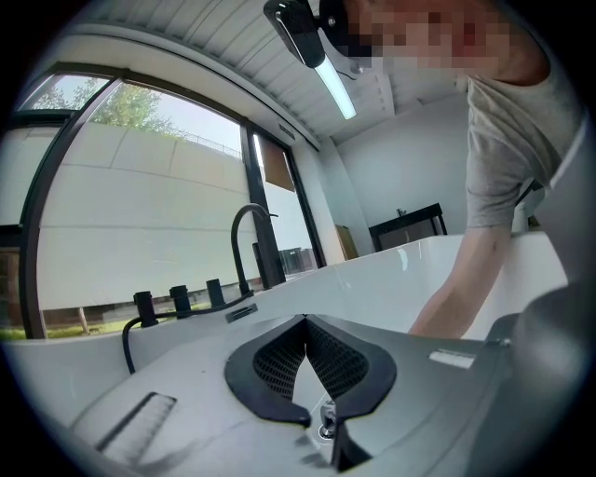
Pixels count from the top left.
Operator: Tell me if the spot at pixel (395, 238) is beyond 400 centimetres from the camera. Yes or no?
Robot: No.
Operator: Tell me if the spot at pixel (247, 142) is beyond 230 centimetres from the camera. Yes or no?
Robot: No.
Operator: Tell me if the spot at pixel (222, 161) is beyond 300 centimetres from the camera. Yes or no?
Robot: No.
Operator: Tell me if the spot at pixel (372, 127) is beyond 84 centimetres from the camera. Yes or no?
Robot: Yes.
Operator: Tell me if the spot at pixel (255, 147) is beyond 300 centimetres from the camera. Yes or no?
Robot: No.
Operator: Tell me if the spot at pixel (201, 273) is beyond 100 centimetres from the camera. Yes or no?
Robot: No.
